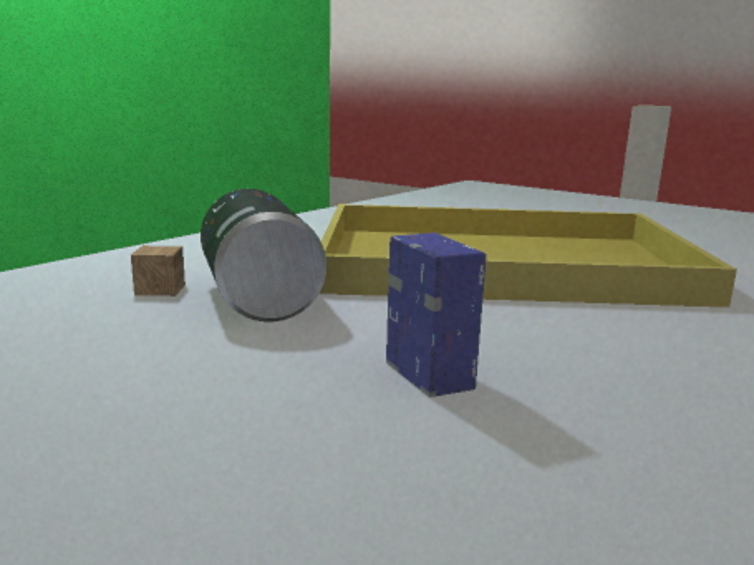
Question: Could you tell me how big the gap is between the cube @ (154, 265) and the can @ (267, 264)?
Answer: 0.6 inches.

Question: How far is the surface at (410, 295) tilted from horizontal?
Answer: 90 degrees.

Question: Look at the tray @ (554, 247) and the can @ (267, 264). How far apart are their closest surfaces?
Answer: 0.2 inches.

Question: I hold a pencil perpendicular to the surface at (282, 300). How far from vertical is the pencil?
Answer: 90 degrees.

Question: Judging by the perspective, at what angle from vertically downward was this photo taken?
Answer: 75 degrees.

